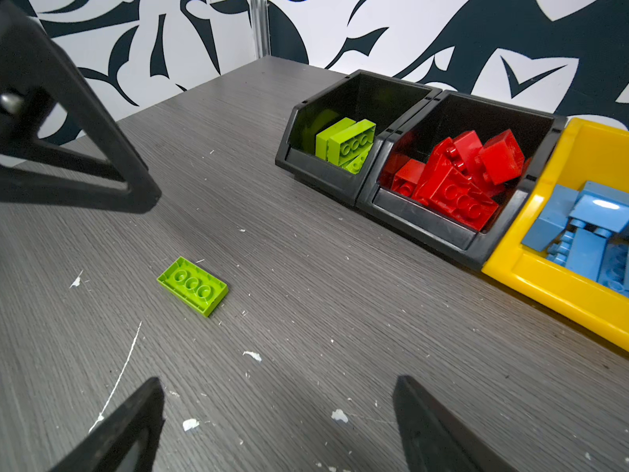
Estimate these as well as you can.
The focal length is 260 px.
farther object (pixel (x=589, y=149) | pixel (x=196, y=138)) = pixel (x=196, y=138)
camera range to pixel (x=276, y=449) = 17.4 cm
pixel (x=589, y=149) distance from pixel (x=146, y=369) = 45.0 cm
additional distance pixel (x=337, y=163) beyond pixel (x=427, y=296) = 8.1 cm
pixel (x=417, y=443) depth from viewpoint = 8.5 cm
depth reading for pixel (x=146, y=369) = 19.9 cm
